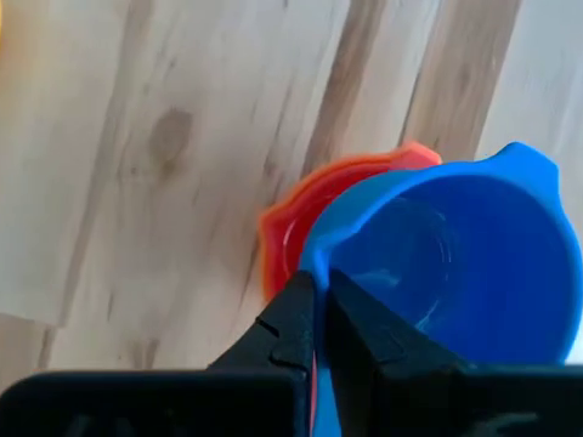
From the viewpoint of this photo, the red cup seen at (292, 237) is 14.4 cm away.
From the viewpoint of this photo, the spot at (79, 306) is 18.5 cm away.
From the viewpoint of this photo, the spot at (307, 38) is 19.4 cm away.
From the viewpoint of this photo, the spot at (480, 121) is 21.2 cm away.
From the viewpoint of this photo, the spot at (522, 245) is 12.7 cm away.
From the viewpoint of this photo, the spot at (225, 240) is 19.4 cm away.
